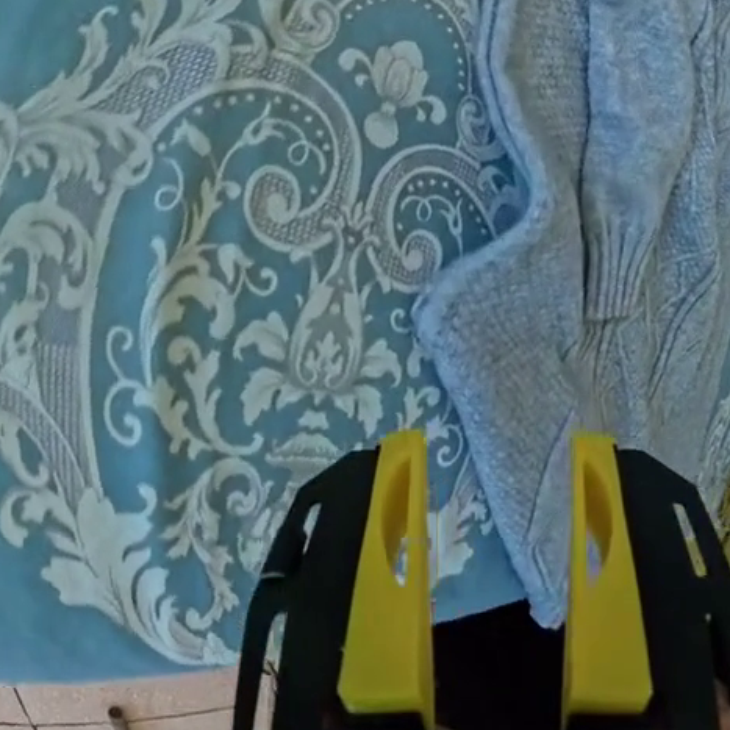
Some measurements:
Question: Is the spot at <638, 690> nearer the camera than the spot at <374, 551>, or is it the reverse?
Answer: the spot at <638, 690>

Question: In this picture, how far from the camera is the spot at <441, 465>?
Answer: 23.1 centimeters

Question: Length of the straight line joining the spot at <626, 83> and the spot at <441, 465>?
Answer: 24.4 centimeters

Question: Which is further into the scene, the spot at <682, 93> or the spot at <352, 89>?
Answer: the spot at <682, 93>

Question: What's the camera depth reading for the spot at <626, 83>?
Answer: 19.7 centimeters

